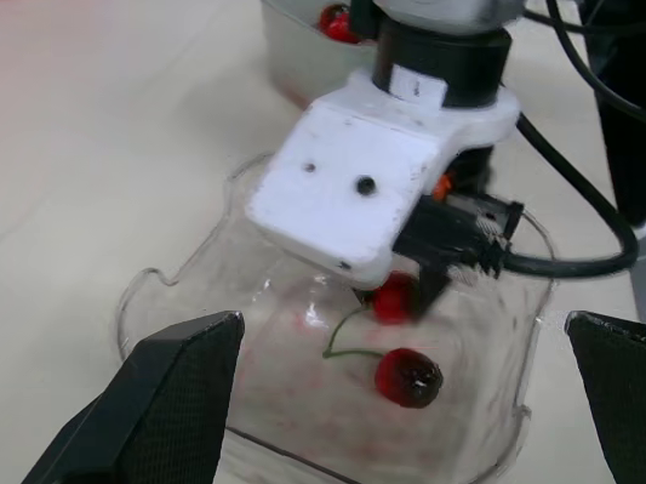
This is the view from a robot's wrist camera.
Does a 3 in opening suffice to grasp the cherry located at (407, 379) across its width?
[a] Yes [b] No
a
